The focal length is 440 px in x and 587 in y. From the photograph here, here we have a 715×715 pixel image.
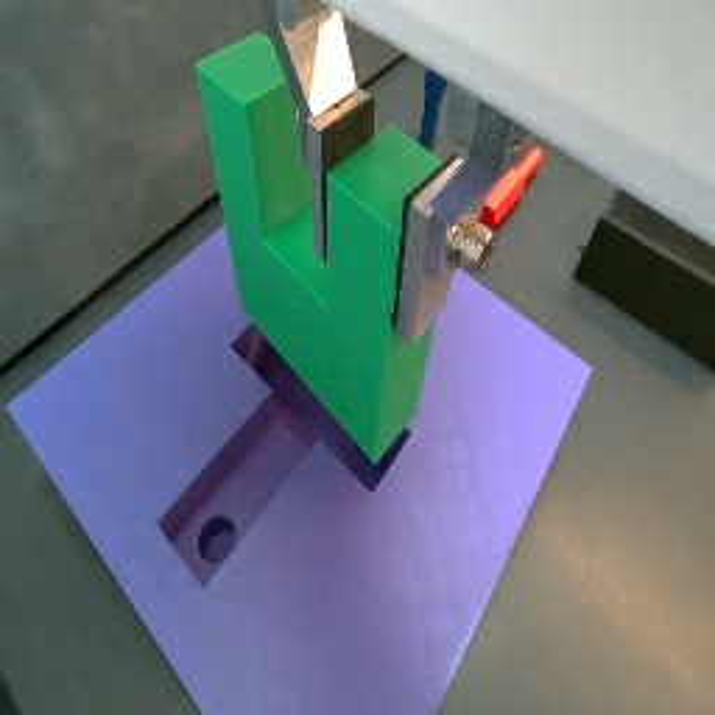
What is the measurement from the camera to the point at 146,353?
24.5 cm

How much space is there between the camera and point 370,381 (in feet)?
0.55

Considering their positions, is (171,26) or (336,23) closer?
(336,23)

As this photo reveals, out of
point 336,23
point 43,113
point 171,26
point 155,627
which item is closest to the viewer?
point 336,23

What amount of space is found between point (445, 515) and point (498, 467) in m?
0.04

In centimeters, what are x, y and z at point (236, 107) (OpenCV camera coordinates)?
(-4.0, -6.8, 15.5)

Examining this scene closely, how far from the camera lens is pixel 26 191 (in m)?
0.30

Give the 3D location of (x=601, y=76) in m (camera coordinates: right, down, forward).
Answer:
(0.035, -0.030, 0.060)

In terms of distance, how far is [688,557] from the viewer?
0.26 metres

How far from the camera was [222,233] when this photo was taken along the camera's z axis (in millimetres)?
293

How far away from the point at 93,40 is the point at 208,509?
0.28m

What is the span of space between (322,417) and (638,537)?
200 millimetres

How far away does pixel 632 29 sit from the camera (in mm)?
56

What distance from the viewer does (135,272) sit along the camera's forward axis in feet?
1.14

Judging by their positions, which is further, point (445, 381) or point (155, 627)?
point (445, 381)

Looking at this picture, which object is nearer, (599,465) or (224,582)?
(224,582)

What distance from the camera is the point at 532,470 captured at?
222 mm

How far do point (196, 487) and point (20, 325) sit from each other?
0.19 meters

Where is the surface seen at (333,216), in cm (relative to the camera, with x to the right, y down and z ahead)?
(-0.5, -3.4, 13.9)

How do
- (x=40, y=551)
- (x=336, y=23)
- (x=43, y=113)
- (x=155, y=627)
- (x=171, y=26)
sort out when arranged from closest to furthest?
(x=336, y=23), (x=155, y=627), (x=40, y=551), (x=43, y=113), (x=171, y=26)

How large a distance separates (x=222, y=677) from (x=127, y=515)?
0.238 ft

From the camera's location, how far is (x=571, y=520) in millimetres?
267

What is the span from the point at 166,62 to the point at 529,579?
39.1cm
